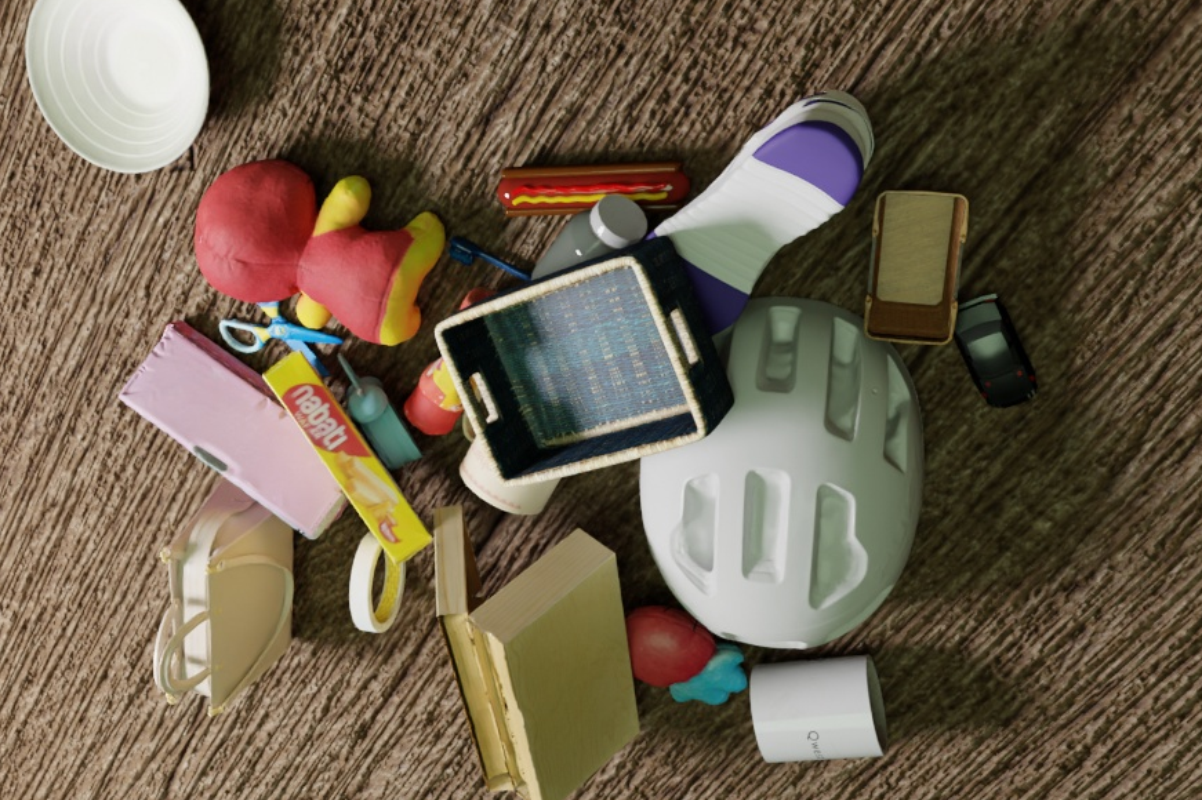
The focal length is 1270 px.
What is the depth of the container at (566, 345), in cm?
95.4
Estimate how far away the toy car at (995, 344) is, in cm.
95.4
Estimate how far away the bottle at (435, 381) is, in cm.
108.2
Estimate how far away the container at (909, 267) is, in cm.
93.6
